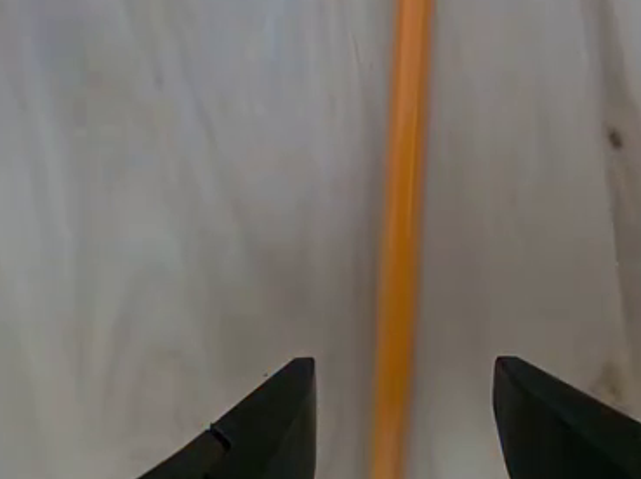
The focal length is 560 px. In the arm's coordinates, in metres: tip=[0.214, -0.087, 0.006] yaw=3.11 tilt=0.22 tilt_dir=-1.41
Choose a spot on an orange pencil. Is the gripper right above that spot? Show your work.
Orange pencil: pixel (407, 243)
Where the gripper would land: (403, 346)
Gap right in the image ~ 0.001 m
Gap up in the image ~ 0.024 m
Image right, in the arm's axes = (cos(yaw), sin(yaw)) = (cos(3.11), sin(3.11)) = (-1.000, 0.032)
Image up, in the arm's axes = (-sin(yaw), cos(yaw)) = (-0.032, -1.000)
Move = gap right * image right + gap up * image up = 0.001 * (-1.000, 0.032) + 0.024 * (-0.032, -1.000) = (-0.002, -0.024) m
Target = tip + move = (0.214, -0.087) + (-0.002, -0.024) = (0.212, -0.111) m
Length of the move = sqrt((-0.002)**2 + (-0.024)**2) = 0.024 m
Lined up (within 0.02 m)? 0.024 >= 0.02, so no
